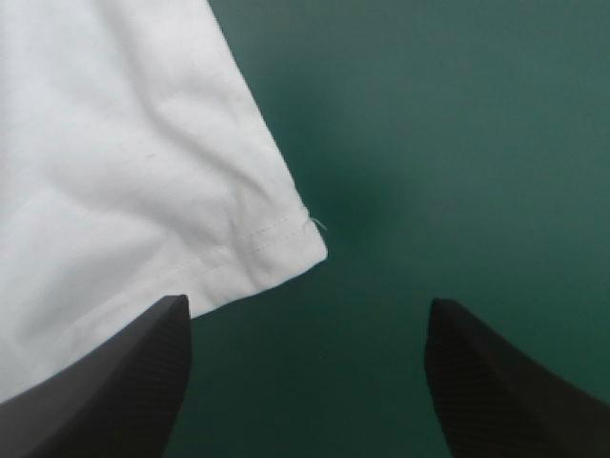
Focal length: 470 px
What's the range from the camera to the surface at 337,32 in cm? No need to be exact. Return JSON.
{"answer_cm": 17}
The surface at 225,64: less than 7 cm from camera? Return JSON.
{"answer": false}
depth from camera for the surface at 239,282
(in cm) No need to be exact. Return JSON.
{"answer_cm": 18}
Give the depth of the surface at 552,129 relative to the camera. (in cm) No need to be exact. Return JSON.
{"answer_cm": 18}
distance camera the surface at 473,287
(in cm) No need to be exact. Return JSON.
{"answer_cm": 19}
how far between the surface at 473,287 and the surface at 239,282
(in cm) No need to be exact. Return JSON.
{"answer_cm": 9}
